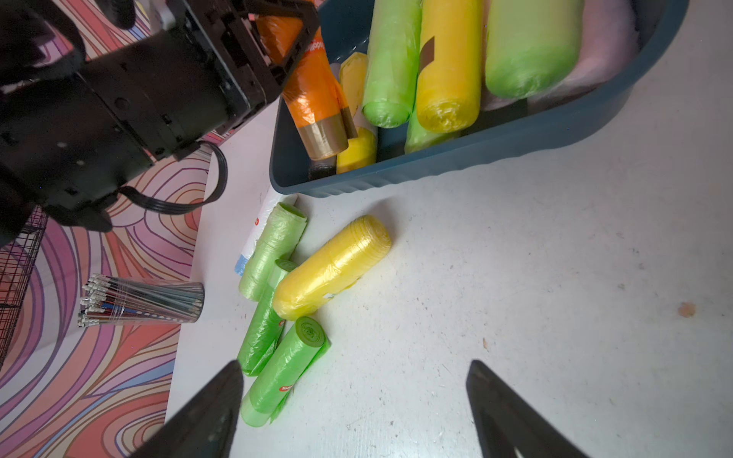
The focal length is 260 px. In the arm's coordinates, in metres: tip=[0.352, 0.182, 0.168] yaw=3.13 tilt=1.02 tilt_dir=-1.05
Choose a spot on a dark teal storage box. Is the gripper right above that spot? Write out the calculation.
Dark teal storage box: pixel (507, 134)
Going straight down, the gripper lands at: (477, 352)
Gap right in the image ≈ 0.058 m
Gap up in the image ≈ 0.121 m
Image right, in the arm's axes = (cos(yaw), sin(yaw)) = (cos(3.13), sin(3.13)) = (-1.000, 0.012)
Image up, in the arm's axes = (-sin(yaw), cos(yaw)) = (-0.012, -1.000)
Move = gap right * image right + gap up * image up = 0.058 * (-1.000, 0.012) + 0.121 * (-0.012, -1.000) = (-0.059, -0.120) m
Target = tip + move = (0.352, 0.182) + (-0.059, -0.120) = (0.293, 0.062) m
Length of the move = sqrt((-0.059)^2 + (-0.120)^2) = 0.134 m
Lined up (within 0.02 m)? 0.134 >= 0.02, so no
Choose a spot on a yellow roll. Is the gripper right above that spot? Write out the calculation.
Yellow roll: pixel (360, 245)
Going straight down, the gripper lands at: (477, 352)
Gap right in the image ≈ -0.087 m
Gap up in the image ≈ 0.090 m
Image right, in the arm's axes = (cos(yaw), sin(yaw)) = (cos(3.13), sin(3.13)) = (-1.000, 0.012)
Image up, in the arm's axes = (-sin(yaw), cos(yaw)) = (-0.012, -1.000)
Move = gap right * image right + gap up * image up = -0.087 * (-1.000, 0.012) + 0.090 * (-0.012, -1.000) = (0.086, -0.091) m
Target = tip + move = (0.352, 0.182) + (0.086, -0.091) = (0.438, 0.091) m
Length of the move = sqrt(0.086^2 + (-0.091)^2) = 0.125 m
Lined up (within 0.02 m)? 0.125 >= 0.02, so no
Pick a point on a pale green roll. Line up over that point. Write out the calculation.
Pale green roll: pixel (535, 29)
Going straight down, the gripper lands at: (477, 352)
Gap right in the image ≈ 0.083 m
Gap up in the image ≈ 0.166 m
Image right, in the arm's axes = (cos(yaw), sin(yaw)) = (cos(3.13), sin(3.13)) = (-1.000, 0.012)
Image up, in the arm's axes = (-sin(yaw), cos(yaw)) = (-0.012, -1.000)
Move = gap right * image right + gap up * image up = 0.083 * (-1.000, 0.012) + 0.166 * (-0.012, -1.000) = (-0.085, -0.165) m
Target = tip + move = (0.352, 0.182) + (-0.085, -0.165) = (0.267, 0.017) m
Length of the move = sqrt((-0.085)^2 + (-0.165)^2) = 0.186 m
Lined up before the move (within 0.02 m)? 0.186 >= 0.02, so no
